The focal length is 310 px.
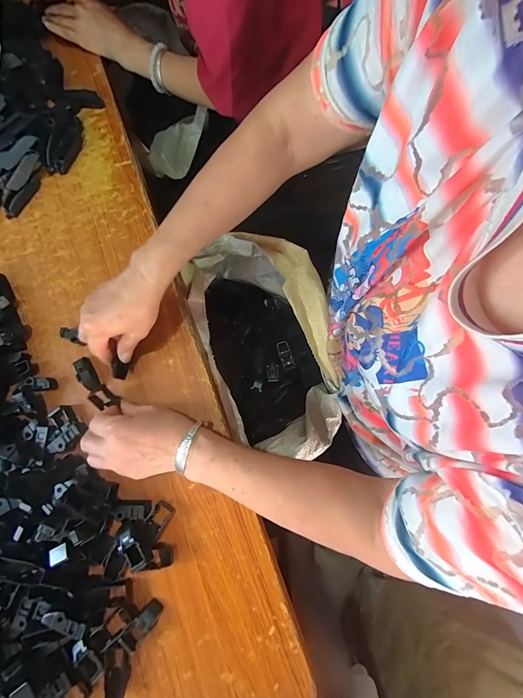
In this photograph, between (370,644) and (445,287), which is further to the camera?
(370,644)

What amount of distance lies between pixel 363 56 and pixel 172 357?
35.9 centimetres

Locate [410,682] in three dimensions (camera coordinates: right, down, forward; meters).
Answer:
(0.271, 0.607, 0.564)

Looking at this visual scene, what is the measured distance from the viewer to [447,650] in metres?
0.52

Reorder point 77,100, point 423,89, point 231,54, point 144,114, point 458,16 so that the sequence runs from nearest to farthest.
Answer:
1. point 458,16
2. point 423,89
3. point 231,54
4. point 77,100
5. point 144,114

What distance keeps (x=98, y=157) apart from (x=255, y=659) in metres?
0.71

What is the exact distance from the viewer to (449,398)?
21.7 cm

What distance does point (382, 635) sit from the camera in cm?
66.3

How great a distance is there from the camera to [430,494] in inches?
9.21

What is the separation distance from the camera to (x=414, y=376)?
0.25 metres

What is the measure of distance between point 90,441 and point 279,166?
37.5 cm

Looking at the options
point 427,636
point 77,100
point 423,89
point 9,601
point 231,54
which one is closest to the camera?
point 423,89

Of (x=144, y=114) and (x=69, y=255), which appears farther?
(x=144, y=114)

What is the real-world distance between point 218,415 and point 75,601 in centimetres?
26.2

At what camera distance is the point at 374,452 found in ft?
1.49

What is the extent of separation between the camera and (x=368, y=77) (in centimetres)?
23.4

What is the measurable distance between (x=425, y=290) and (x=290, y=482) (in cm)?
22.3

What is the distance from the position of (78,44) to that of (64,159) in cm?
21.8

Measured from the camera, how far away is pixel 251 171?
13.25 inches

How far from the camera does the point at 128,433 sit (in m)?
0.33

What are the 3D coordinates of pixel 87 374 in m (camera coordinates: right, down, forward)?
(-0.232, 0.033, 0.412)

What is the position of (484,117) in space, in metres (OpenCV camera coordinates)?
(0.129, -0.134, 0.179)
